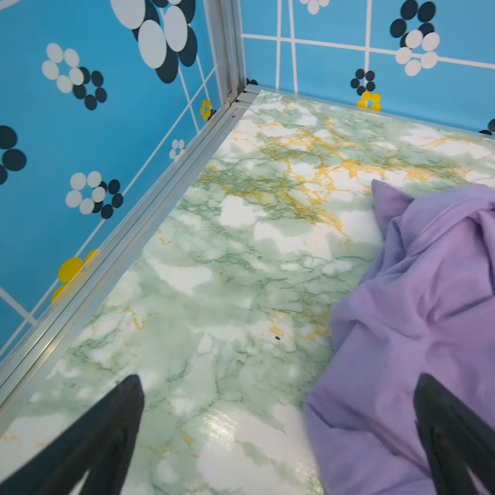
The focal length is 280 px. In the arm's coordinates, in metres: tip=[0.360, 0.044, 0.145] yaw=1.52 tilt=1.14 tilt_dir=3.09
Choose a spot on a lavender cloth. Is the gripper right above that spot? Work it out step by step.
Lavender cloth: pixel (486, 301)
Spot straight below the gripper: (274, 429)
Gap right in the picture ≈ 0.147 m
Gap up in the picture ≈ 0.062 m
Picture right, in the arm's axes = (cos(yaw), sin(yaw)) = (cos(1.52), sin(1.52)) = (0.051, 0.999)
Picture up, in the arm's axes = (-sin(yaw), cos(yaw)) = (-0.999, 0.051)
Move = gap right × picture right + gap up × picture up = 0.147 × (0.051, 0.999) + 0.062 × (-0.999, 0.051) = (-0.054, 0.150) m
Target = tip + move = (0.360, 0.044) + (-0.054, 0.150) = (0.306, 0.194) m
Distance to move = √((-0.054)² + 0.150²) = 0.159 m
Lined up (within 0.02 m)? 0.159 ≥ 0.02, so no
